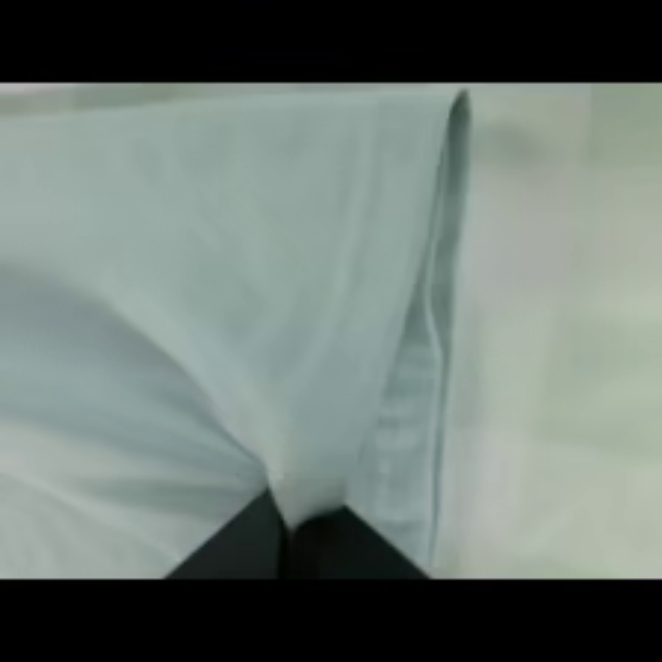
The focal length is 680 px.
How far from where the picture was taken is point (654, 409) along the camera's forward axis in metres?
0.192

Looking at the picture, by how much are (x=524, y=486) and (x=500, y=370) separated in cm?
4.0

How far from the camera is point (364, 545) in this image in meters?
0.146

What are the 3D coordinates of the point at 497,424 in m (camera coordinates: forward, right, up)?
(0.212, 0.066, -0.018)

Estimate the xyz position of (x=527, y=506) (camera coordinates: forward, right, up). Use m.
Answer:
(0.218, 0.077, -0.045)

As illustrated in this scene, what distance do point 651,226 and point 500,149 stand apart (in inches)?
1.71

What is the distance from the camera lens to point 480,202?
0.191 metres

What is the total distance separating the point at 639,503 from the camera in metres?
0.203

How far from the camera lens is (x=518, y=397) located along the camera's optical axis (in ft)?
0.677

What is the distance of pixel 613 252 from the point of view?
0.597 feet

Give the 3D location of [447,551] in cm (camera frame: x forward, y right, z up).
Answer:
(23.6, 5.6, -6.4)

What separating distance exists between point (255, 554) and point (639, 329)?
123 mm

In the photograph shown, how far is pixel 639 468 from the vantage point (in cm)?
19.9

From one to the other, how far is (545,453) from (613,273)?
2.30 inches

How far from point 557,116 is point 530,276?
0.042 meters

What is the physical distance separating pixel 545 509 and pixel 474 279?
78 mm

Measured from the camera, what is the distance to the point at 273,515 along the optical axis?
165 mm

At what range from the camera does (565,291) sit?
190mm
